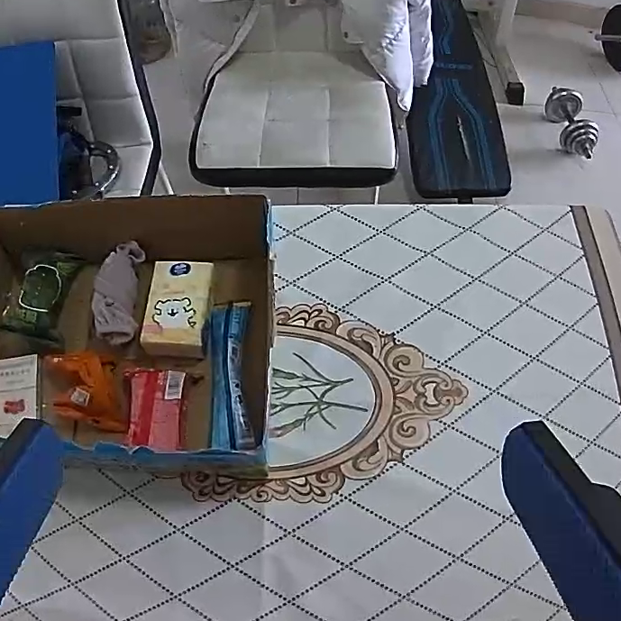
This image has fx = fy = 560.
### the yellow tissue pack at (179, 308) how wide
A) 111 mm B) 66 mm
B

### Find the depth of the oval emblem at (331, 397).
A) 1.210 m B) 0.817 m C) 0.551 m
C

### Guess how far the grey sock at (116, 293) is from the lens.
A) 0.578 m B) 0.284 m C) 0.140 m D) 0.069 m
A

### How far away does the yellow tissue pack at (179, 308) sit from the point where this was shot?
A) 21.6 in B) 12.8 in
A

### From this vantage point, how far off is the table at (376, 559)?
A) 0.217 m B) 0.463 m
B

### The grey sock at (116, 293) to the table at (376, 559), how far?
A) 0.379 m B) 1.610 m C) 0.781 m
A

